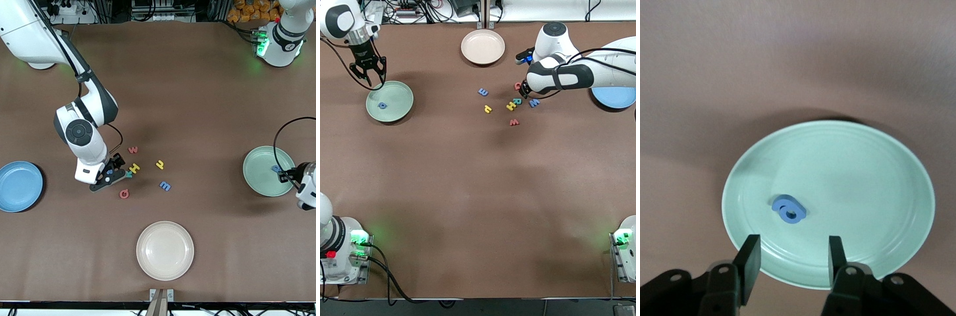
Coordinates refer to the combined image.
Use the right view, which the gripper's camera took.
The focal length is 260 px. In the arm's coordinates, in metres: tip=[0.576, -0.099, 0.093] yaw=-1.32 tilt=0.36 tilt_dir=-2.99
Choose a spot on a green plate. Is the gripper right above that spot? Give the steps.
Green plate: at (888, 192)
Where the gripper would land: (802, 181)
Offset right in the picture ≈ 0.084 m
Offset up in the picture ≈ -0.011 m
Picture right, in the arm's axes = (cos(yaw), sin(yaw)) = (cos(-1.32), sin(-1.32)) = (0.248, -0.969)
Picture up, in the arm's axes = (-sin(yaw), cos(yaw)) = (0.969, 0.248)
Move = offset right * picture right + offset up * picture up = 0.084 * (0.248, -0.969) + (-0.011) * (0.969, 0.248) = (0.010, -0.084) m
New position = tip + move = (0.576, -0.099) + (0.010, -0.084) = (0.586, -0.183) m
Length of the move = sqrt(0.010^2 + (-0.084)^2) = 0.085 m
Lined up (within 0.02 m)? 0.085 >= 0.02, so no
